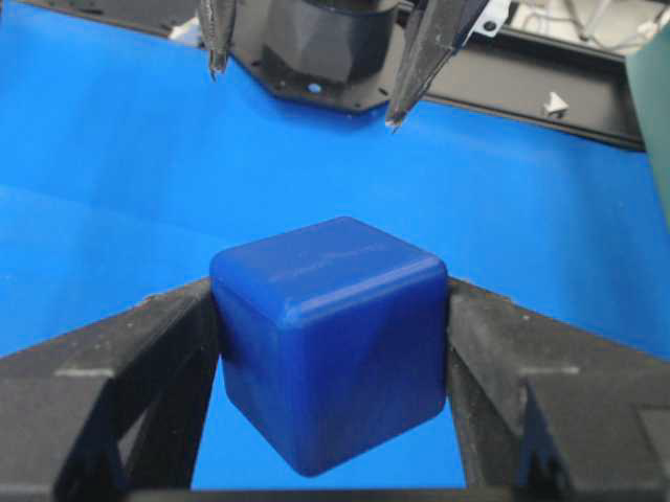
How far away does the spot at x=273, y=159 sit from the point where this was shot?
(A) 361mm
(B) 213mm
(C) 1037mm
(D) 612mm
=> (D)
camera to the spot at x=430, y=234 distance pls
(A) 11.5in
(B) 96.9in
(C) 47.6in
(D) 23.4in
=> (D)
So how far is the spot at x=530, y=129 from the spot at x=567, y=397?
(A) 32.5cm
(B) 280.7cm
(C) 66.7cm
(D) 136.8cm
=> (C)
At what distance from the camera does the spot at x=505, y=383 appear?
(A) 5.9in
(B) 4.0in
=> (B)
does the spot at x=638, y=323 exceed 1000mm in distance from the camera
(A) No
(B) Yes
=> (A)
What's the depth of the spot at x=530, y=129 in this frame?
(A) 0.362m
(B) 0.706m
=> (B)
